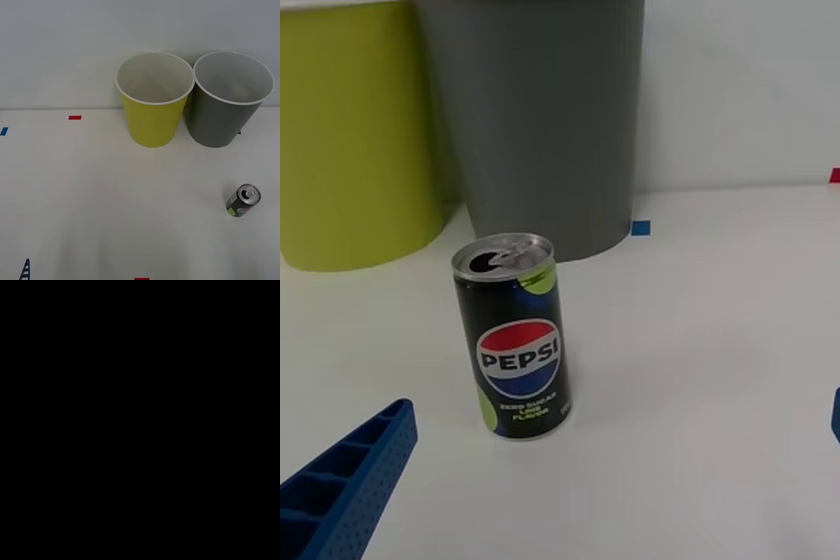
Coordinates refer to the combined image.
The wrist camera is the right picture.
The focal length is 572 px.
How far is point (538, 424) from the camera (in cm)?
31.0
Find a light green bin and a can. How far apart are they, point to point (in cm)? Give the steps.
Light green bin: at (351, 138), depth ≈ 47.7 cm
Can: at (513, 334), depth ≈ 28.3 cm
Offset across the image ≈ 22.1 cm
Depth offset = 47.7 - 28.3 = 19.4 cm
Straight-line distance = sqrt(offset across the image^2 + depth offset^2) = sqrt(22.1^2 + 19.4^2) = 29.4 cm
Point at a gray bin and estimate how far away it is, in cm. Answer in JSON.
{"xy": [541, 115], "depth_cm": 44.9}
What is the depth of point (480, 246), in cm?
30.6
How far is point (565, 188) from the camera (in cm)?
48.6
